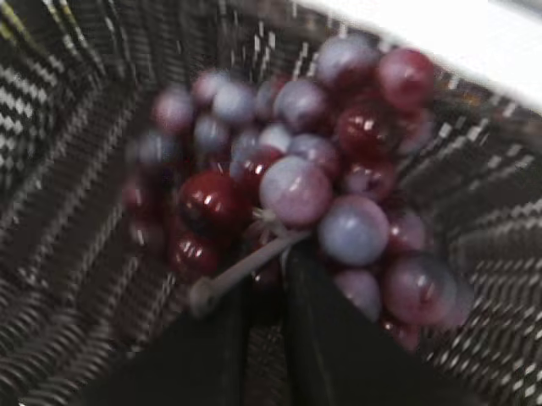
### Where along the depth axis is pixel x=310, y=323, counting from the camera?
3.1 inches

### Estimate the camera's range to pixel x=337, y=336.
2.9 inches

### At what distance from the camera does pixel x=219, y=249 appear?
5.0 inches

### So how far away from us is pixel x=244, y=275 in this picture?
3.8 inches

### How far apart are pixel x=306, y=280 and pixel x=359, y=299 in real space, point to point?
1.1 inches

